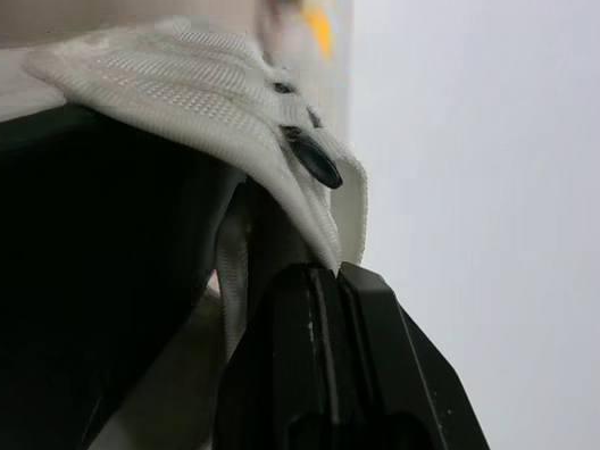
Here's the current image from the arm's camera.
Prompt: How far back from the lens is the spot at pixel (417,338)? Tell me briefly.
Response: Somewhere near 69 mm.

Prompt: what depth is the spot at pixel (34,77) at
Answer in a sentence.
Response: That's 79 mm.

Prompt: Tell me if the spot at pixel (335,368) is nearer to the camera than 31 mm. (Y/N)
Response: N.

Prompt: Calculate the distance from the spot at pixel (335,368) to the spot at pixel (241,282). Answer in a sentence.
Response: I get 34 mm.

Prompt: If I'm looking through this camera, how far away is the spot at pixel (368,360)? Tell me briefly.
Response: Close to 63 mm.

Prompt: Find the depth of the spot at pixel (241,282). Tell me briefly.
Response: 90 mm from the camera.

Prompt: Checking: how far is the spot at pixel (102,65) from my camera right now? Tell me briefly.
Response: 83 mm.

